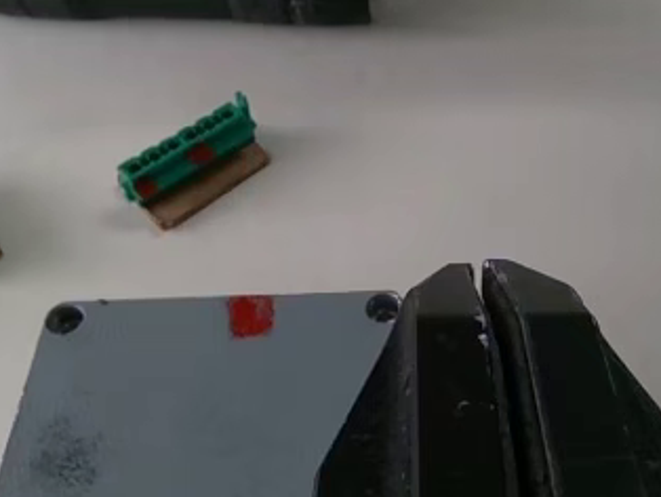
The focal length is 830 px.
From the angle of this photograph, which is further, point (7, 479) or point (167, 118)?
point (167, 118)

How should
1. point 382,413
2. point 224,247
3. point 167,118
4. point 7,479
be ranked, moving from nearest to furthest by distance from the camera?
point 382,413
point 7,479
point 224,247
point 167,118

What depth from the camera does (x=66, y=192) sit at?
0.284 meters

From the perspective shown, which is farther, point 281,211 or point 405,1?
point 405,1

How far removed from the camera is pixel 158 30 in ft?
1.104

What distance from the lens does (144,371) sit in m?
0.172

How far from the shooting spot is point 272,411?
0.164 m

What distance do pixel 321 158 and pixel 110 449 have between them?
0.477 feet

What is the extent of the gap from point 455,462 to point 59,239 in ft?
0.758

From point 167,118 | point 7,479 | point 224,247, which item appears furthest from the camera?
point 167,118

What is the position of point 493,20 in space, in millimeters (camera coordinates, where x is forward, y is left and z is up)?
(324, -65, 91)

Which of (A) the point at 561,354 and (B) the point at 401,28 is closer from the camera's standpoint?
(A) the point at 561,354

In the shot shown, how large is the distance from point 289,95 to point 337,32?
4.0cm

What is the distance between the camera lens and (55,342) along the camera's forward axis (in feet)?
0.586

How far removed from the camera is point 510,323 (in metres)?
0.077

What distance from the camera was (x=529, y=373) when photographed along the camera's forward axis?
70mm

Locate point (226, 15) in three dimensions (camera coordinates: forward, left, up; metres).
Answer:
(0.326, 0.040, 0.091)

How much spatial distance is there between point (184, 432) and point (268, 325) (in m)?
0.028

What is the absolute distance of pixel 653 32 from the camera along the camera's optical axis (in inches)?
12.32

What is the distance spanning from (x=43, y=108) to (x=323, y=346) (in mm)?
188

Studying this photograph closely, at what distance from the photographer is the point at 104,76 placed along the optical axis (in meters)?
0.321

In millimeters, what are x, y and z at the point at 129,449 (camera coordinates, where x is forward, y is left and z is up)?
(161, 38, -38)

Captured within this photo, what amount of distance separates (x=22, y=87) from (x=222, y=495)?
0.220 metres
